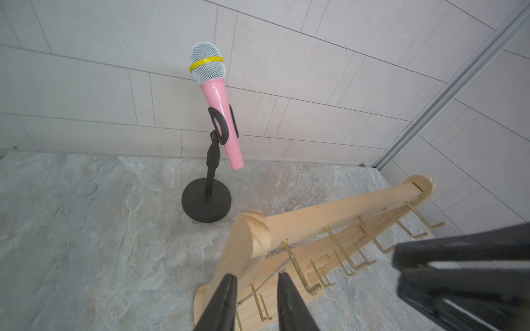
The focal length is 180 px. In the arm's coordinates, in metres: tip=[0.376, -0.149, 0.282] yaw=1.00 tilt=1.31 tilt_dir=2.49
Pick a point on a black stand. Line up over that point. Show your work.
Black stand: at (207, 199)
Going straight down, the gripper lands: below the image
Error right in the image ≈ -0.049 m
Error up in the image ≈ 0.235 m
Image right, in the arm's axes = (cos(yaw), sin(yaw)) = (cos(1.00), sin(1.00)) = (0.540, 0.841)
Image up, in the arm's axes = (-sin(yaw), cos(yaw)) = (-0.841, 0.540)
Move = error right * image right + error up * image up = -0.049 * (0.540, 0.841) + 0.235 * (-0.841, 0.540) = (-0.224, 0.086) m
Goal = tip + move = (0.376, -0.149) + (-0.224, 0.086) = (0.152, -0.063) m
Distance to move = sqrt((-0.224)^2 + 0.086^2) = 0.240 m
Lined up before moving (within 0.02 m)? 0.240 >= 0.02, so no
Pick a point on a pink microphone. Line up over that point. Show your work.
Pink microphone: at (207, 64)
Going straight down, the gripper lands: below the image
Error right in the image ≈ -0.074 m
Error up in the image ≈ 0.241 m
Image right, in the arm's axes = (cos(yaw), sin(yaw)) = (cos(1.00), sin(1.00)) = (0.540, 0.841)
Image up, in the arm's axes = (-sin(yaw), cos(yaw)) = (-0.841, 0.540)
Move = error right * image right + error up * image up = -0.074 * (0.540, 0.841) + 0.241 * (-0.841, 0.540) = (-0.243, 0.068) m
Goal = tip + move = (0.376, -0.149) + (-0.243, 0.068) = (0.133, -0.081) m
Distance to move = sqrt((-0.243)^2 + 0.068^2) = 0.252 m
Lined up before moving (within 0.02 m)? 0.252 >= 0.02, so no
